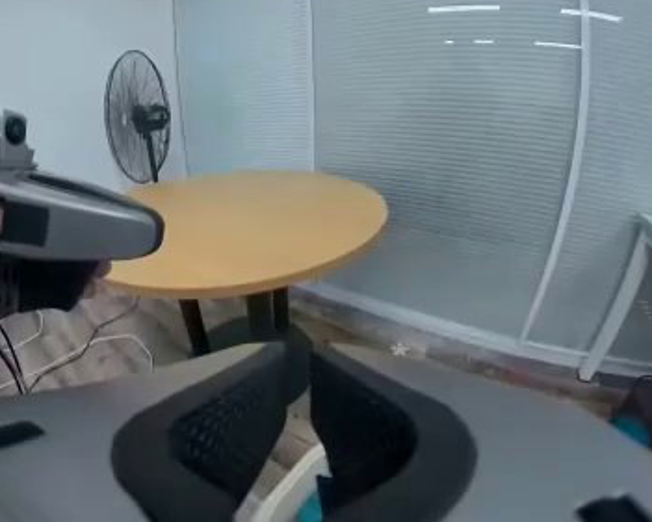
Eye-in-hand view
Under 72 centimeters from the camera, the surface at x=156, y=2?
no

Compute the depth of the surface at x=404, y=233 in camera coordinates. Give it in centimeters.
around 123.6 centimeters

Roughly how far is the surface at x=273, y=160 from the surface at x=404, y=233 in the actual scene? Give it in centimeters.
around 75.3 centimeters

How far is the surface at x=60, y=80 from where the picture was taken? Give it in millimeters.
around 991 millimeters

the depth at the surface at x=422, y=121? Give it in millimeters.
around 991 millimeters

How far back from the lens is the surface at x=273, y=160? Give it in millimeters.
around 1390 millimeters

